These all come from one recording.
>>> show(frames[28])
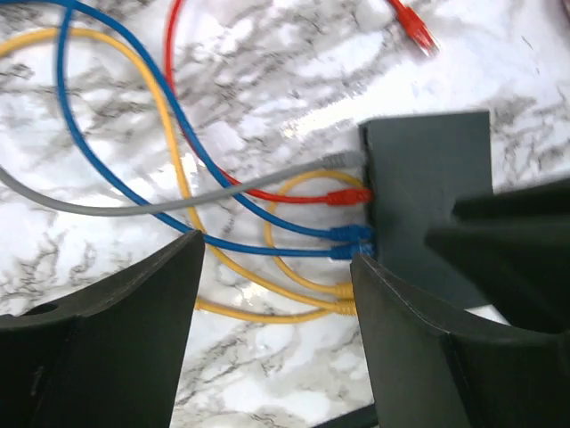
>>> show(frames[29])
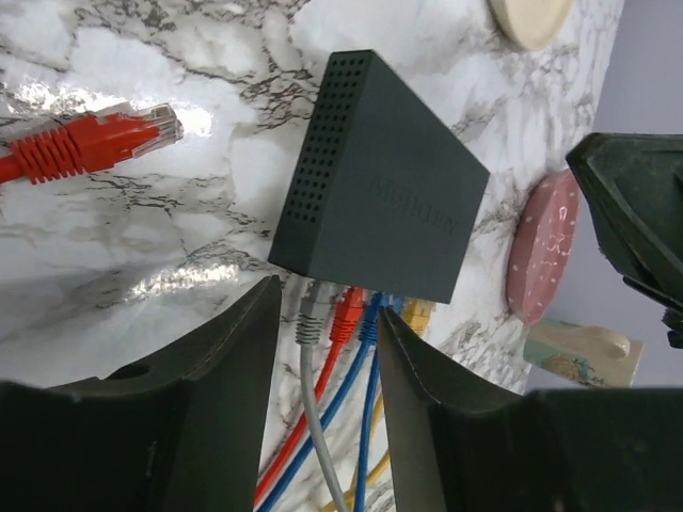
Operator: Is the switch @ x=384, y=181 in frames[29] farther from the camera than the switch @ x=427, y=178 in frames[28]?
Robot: no
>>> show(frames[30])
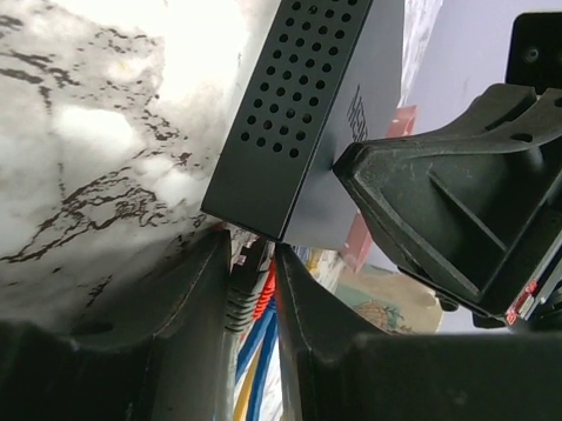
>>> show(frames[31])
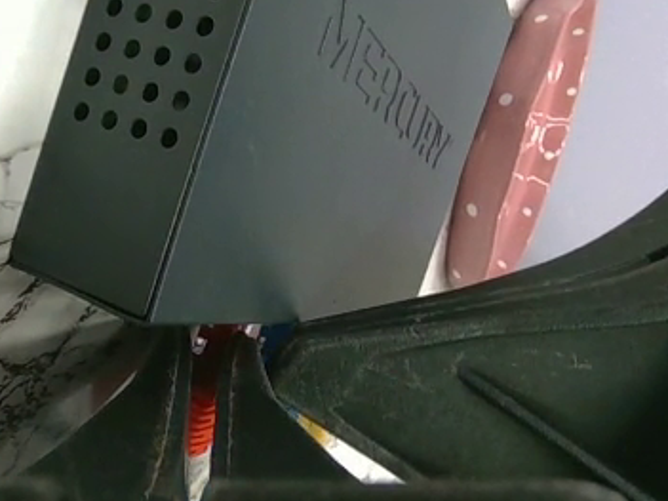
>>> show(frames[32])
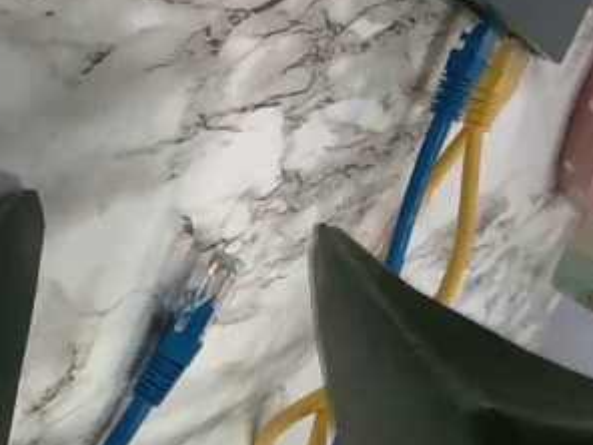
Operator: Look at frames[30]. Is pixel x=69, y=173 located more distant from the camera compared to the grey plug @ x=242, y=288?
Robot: no
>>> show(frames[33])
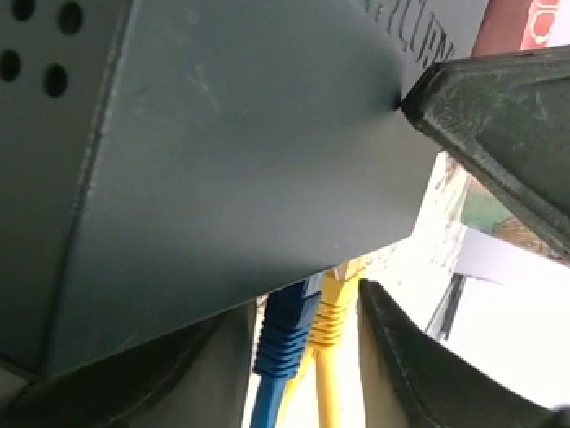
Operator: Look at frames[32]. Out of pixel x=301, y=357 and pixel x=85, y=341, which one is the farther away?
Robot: pixel x=301, y=357
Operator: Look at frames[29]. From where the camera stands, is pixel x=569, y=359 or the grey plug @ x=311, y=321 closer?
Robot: the grey plug @ x=311, y=321
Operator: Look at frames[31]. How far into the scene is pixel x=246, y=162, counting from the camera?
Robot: roughly 11 centimeters
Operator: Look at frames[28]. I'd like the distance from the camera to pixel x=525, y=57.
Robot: roughly 29 centimeters
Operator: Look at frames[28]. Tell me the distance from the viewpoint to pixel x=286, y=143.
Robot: roughly 28 centimeters
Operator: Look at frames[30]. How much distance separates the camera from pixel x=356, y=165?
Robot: roughly 15 centimeters
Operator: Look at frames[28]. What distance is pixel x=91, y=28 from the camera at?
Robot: roughly 25 centimeters
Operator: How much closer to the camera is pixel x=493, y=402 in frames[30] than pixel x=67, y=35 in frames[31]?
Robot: 7 centimeters
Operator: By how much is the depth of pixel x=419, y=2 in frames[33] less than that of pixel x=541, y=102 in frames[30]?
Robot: 8 centimeters
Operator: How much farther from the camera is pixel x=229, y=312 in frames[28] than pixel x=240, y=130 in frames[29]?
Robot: 12 centimeters
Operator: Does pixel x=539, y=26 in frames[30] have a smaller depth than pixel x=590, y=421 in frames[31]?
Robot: no
